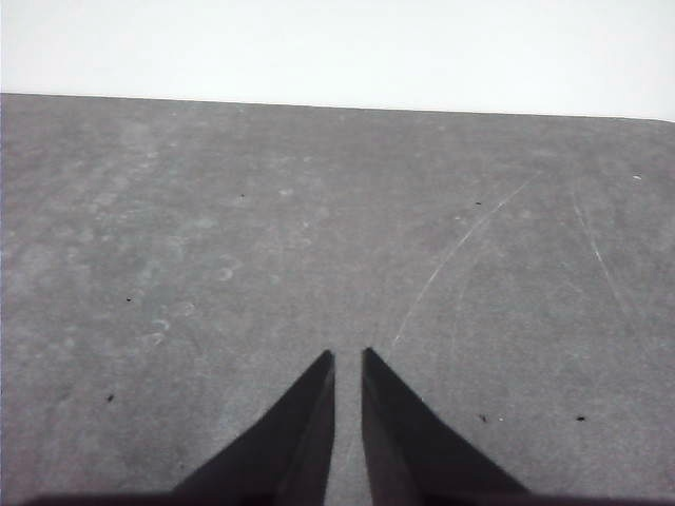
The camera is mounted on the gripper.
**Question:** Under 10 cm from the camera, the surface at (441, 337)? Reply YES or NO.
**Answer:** NO

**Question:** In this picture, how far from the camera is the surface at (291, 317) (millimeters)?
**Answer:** Roughly 311 mm.

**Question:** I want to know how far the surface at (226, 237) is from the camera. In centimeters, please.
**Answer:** Approximately 38.7 cm.

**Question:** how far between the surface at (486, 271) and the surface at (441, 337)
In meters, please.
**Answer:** Straight line: 0.087 m.

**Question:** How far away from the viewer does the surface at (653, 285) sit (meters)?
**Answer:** 0.358 m or so.

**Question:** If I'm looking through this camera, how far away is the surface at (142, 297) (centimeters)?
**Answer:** Estimated at 32.0 cm.

